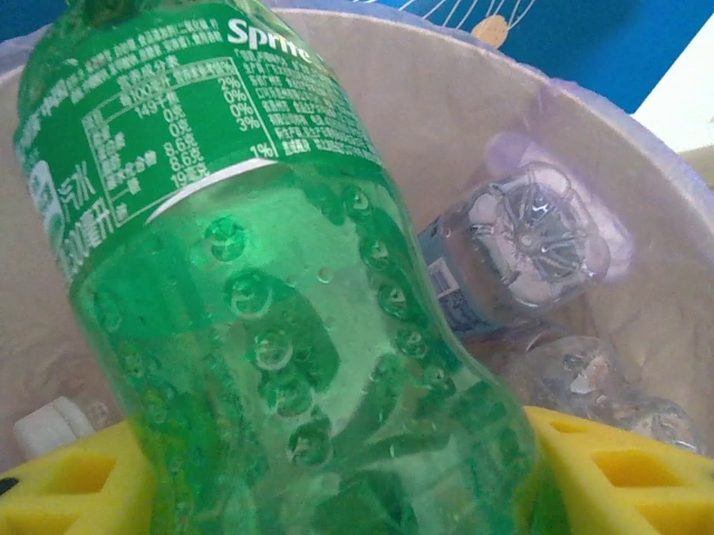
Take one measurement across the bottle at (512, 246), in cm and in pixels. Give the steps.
Physical size ≈ 6.2 cm
Endpoints: (485, 184), (541, 314)
Apparent size = √((541 − 485)² + (314 − 184)²) = 142 px
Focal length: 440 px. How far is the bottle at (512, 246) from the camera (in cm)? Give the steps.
Distance = focal length × physical size ÷ apparent size = 440 × 6.2 ÷ 142 = 19.2 cm
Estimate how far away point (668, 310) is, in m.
0.156
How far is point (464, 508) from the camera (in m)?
0.065
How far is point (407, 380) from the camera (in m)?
0.071
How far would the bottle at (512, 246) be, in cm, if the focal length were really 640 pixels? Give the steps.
Distance = focal length × physical size ÷ apparent size = 640 × 6.2 ÷ 142 = 27.9 cm
